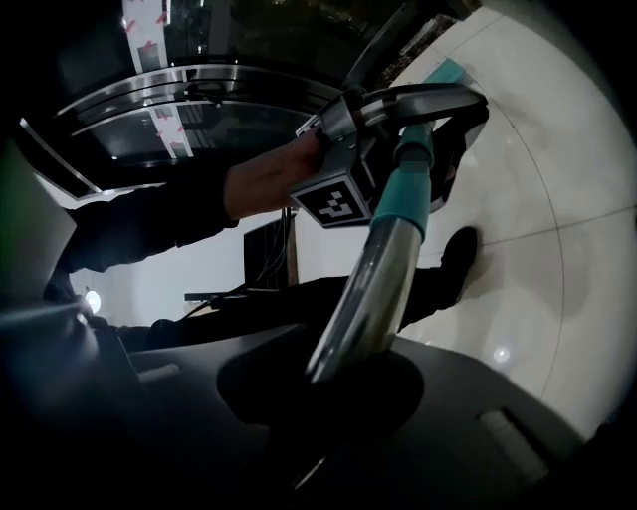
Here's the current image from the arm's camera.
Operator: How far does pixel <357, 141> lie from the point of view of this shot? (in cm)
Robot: Approximately 10.7 cm
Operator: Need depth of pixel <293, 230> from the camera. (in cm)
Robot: Approximately 246.5 cm
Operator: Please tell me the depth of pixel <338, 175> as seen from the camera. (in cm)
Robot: Approximately 10.3 cm
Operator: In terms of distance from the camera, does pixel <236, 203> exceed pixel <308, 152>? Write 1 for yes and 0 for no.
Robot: 1
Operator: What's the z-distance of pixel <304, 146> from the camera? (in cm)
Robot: Approximately 12.6 cm
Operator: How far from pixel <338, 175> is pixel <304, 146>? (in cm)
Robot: Approximately 5.8 cm
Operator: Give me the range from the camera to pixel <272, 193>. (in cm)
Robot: Approximately 15.0 cm
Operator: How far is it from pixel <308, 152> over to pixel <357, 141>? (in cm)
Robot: Approximately 4.7 cm
